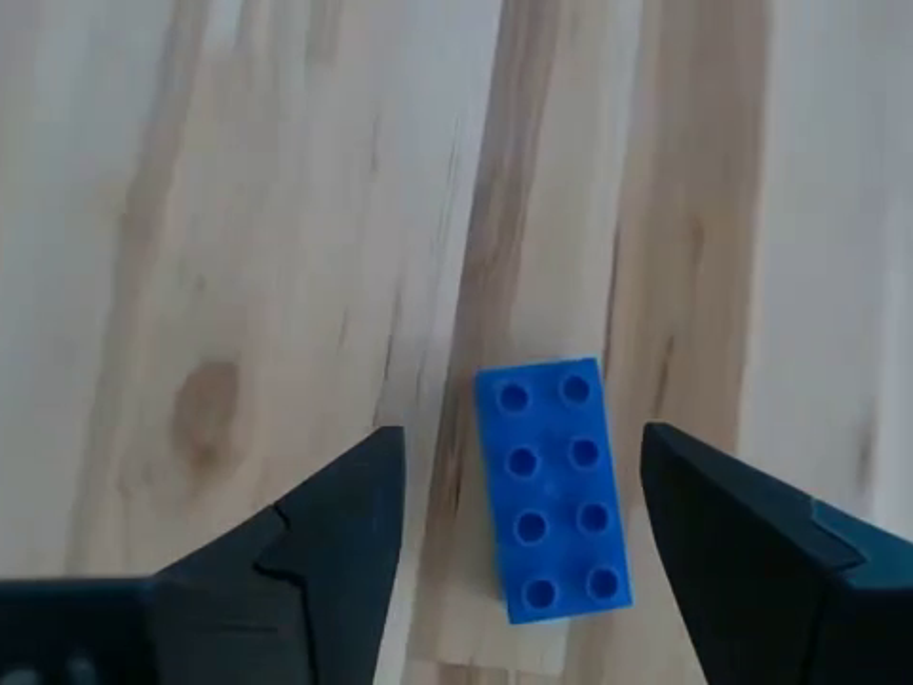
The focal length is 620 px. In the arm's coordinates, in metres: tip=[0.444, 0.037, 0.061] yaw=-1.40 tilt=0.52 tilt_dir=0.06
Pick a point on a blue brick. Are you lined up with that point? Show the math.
Blue brick: pixel (554, 489)
Where the gripper would land: (499, 445)
Offset right in the picture ≈ 0.014 m
Offset up in the picture ≈ -0.012 m
Picture right, in the arm's axes = (cos(yaw), sin(yaw)) = (cos(-1.40), sin(-1.40)) = (0.170, -0.985)
Picture up, in the arm's axes = (-sin(yaw), cos(yaw)) = (0.985, 0.170)
Move = offset right × picture right + offset up × picture up = 0.014 × (0.170, -0.985) + (-0.012) × (0.985, 0.170) = (-0.009, -0.016) m
Goal = tip + move = (0.444, 0.037) + (-0.009, -0.016) = (0.435, 0.021) m
Distance to move = √((-0.009)² + (-0.016)²) = 0.018 m
Lined up (within 0.02 m)? 0.018 < 0.02, so yes
